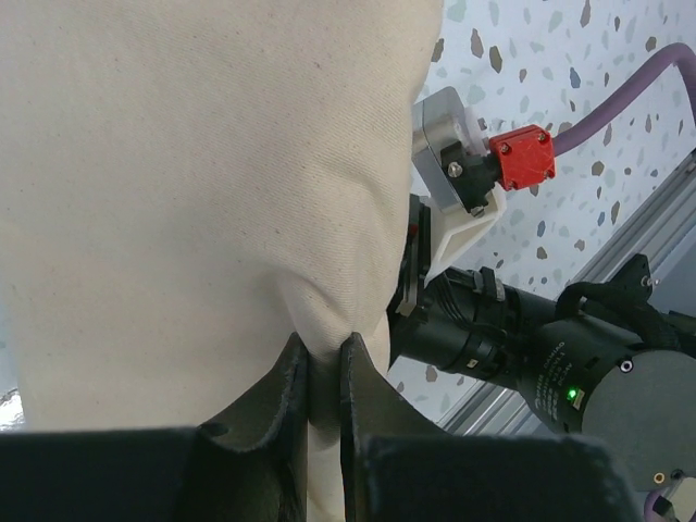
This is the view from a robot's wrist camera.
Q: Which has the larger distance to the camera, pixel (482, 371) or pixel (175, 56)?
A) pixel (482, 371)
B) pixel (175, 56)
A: A)
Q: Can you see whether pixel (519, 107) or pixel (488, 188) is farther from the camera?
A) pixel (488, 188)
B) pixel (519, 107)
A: B)
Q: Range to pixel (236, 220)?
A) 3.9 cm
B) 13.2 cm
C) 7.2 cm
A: B)
